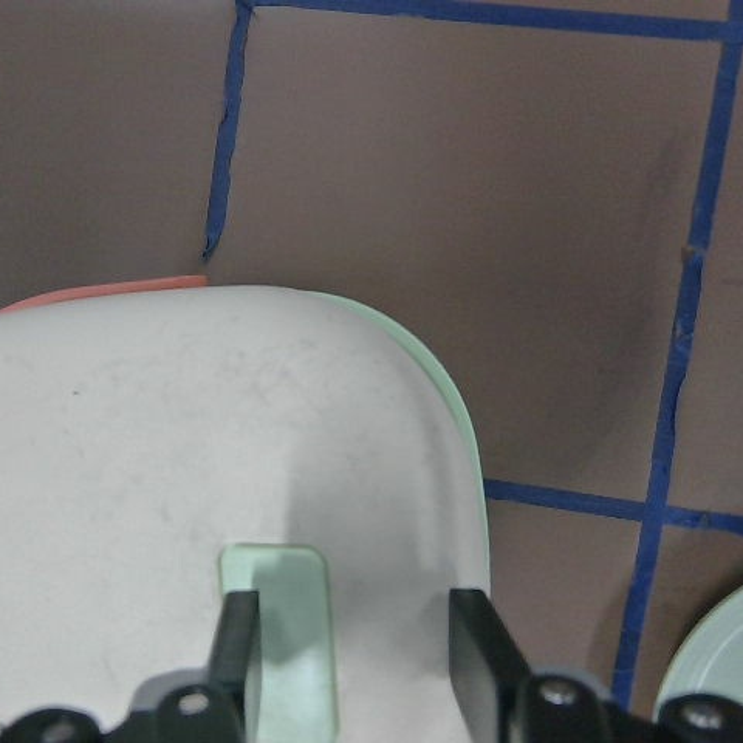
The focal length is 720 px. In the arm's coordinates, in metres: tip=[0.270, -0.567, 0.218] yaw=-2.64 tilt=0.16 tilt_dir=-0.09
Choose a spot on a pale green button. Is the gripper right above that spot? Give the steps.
Pale green button: at (276, 596)
Where the gripper would land: (355, 632)
Gap right in the picture: about -0.018 m
Gap up in the picture: about 0.007 m
Picture right, in the arm's axes = (cos(yaw), sin(yaw)) = (cos(-2.64), sin(-2.64)) = (-0.877, -0.481)
Picture up, in the arm's axes = (-sin(yaw), cos(yaw)) = (0.481, -0.877)
Move = gap right * picture right + gap up * picture up = -0.018 * (-0.877, -0.481) + 0.007 * (0.481, -0.877) = (0.019, 0.003) m
New position = tip + move = (0.270, -0.567) + (0.019, 0.003) = (0.289, -0.564) m
Distance to move = sqrt(0.019^2 + 0.003^2) = 0.019 m
Lined up (within 0.02 m)? 0.019 < 0.02, so yes
